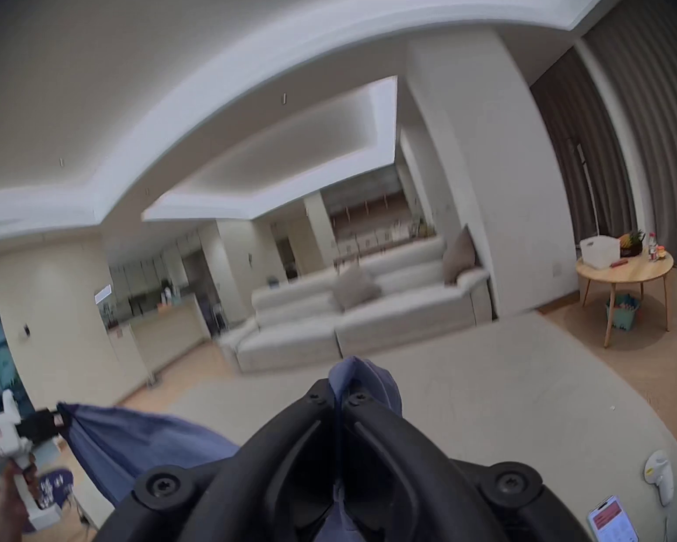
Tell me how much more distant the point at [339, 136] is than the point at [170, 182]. roughly 1.37 meters
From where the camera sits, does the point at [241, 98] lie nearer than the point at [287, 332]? yes
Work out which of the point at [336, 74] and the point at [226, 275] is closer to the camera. the point at [336, 74]
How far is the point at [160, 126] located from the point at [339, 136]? roughly 2.82 meters
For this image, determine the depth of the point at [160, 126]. roughly 1.78 meters
